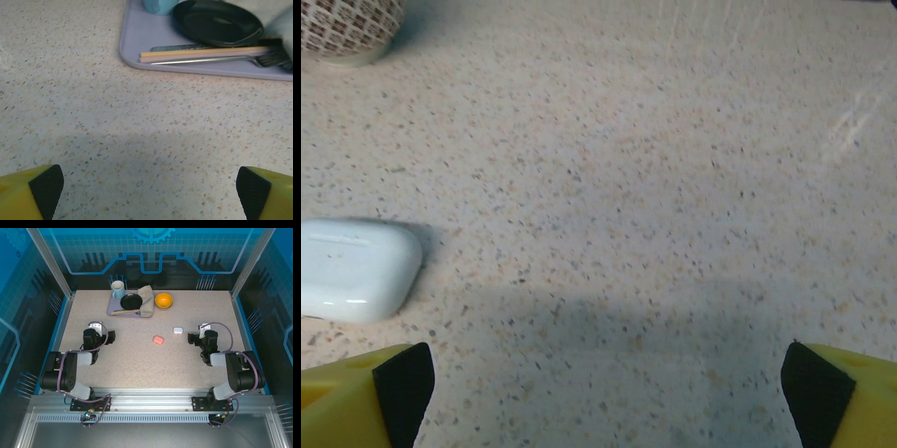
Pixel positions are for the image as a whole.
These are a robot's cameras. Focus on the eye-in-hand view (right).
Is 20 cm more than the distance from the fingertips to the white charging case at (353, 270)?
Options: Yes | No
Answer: Yes
